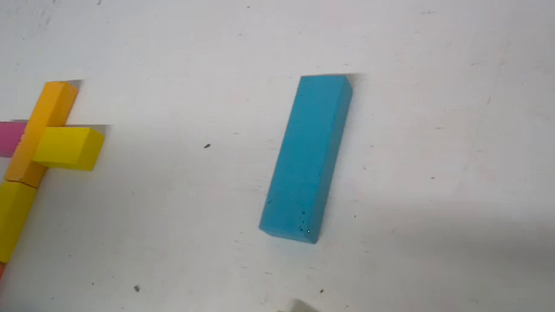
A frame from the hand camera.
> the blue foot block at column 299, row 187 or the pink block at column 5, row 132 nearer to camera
The blue foot block is nearer.
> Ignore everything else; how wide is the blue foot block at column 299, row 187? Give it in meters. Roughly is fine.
0.03 m or so.
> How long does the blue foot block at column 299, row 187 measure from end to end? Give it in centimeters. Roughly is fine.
Somewhere around 9 cm.
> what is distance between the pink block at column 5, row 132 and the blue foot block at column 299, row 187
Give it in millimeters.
Around 323 mm, point to point.
